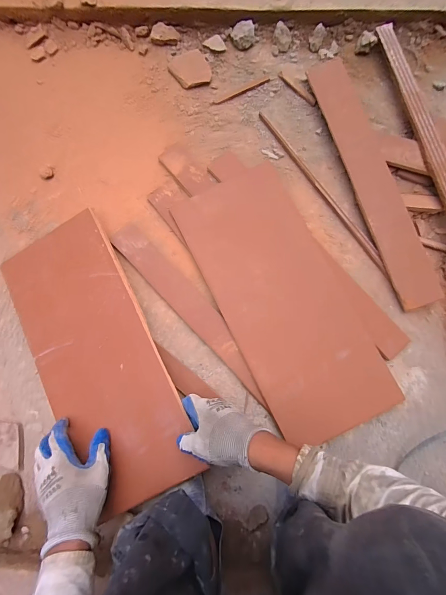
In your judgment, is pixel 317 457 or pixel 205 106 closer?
pixel 317 457

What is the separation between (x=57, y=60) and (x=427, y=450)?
3.469 ft

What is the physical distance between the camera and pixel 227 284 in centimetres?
56.4

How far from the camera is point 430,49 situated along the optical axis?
618 millimetres

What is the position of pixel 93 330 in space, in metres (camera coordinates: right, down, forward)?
(-0.223, 0.057, 0.527)

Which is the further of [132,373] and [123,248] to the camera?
[123,248]

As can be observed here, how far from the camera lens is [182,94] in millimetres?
633

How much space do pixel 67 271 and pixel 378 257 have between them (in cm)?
57.3

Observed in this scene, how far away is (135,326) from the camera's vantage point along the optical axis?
1.694ft

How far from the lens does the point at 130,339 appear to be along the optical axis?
1.688ft

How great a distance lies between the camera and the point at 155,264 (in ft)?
1.93

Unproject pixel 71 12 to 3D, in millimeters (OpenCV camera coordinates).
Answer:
(-307, -577, 617)

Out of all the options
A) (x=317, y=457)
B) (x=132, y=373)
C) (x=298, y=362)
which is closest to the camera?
(x=317, y=457)

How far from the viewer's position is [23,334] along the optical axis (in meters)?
0.57

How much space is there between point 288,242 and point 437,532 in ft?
1.53

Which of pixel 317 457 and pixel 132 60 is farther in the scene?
pixel 132 60

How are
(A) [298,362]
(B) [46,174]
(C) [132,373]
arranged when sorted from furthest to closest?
(B) [46,174], (A) [298,362], (C) [132,373]

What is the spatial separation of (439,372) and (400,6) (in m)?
0.70

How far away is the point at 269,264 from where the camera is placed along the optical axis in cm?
56.4

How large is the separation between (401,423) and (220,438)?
35.6 centimetres

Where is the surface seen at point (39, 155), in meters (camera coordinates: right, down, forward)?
(-0.374, -0.288, 0.621)

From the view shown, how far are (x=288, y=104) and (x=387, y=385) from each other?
0.57 meters

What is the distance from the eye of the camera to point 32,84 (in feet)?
2.13
